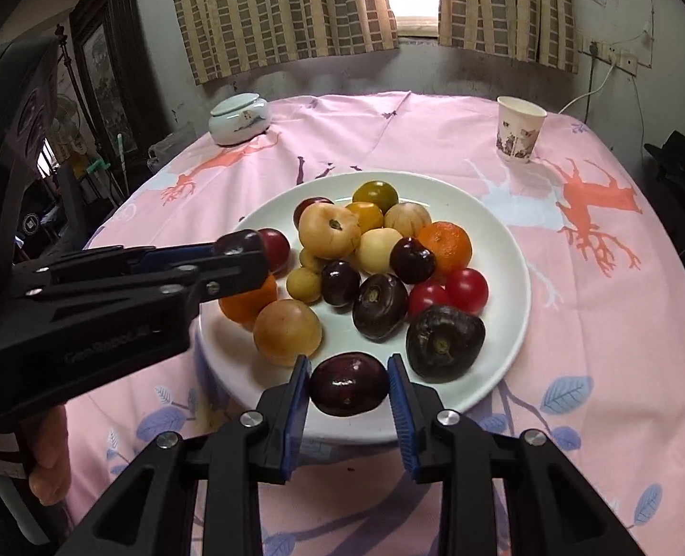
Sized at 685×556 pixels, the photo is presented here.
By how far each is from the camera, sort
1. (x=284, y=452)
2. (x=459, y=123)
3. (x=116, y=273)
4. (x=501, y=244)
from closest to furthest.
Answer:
(x=284, y=452)
(x=116, y=273)
(x=501, y=244)
(x=459, y=123)

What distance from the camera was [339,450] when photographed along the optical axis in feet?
0.520

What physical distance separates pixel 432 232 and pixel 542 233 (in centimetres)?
13.1

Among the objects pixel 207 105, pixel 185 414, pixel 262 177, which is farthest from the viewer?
pixel 207 105

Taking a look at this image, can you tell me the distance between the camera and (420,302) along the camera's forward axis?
184 mm

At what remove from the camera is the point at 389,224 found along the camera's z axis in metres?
0.237

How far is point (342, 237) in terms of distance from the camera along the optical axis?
0.206m

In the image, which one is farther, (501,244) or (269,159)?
(269,159)

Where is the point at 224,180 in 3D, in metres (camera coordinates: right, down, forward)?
(-0.184, -0.153, 0.415)

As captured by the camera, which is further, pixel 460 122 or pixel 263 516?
pixel 460 122

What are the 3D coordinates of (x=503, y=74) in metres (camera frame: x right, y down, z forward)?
(0.555, -0.728, 0.732)

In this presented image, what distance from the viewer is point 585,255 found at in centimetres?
21.2

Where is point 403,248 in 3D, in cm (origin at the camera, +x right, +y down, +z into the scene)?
(4.1, -2.0, 19.3)

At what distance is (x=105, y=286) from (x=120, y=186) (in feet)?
6.491

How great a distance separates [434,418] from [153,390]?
0.233 meters

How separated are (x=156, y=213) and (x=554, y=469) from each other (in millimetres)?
521

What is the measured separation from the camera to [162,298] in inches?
2.63

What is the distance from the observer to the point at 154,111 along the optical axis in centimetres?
120.5

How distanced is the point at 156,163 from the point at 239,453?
57.55 inches

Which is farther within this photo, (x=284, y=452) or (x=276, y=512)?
(x=276, y=512)

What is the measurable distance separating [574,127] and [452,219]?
0.459 meters

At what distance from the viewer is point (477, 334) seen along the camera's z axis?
0.150 metres

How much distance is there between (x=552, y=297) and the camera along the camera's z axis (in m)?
0.195
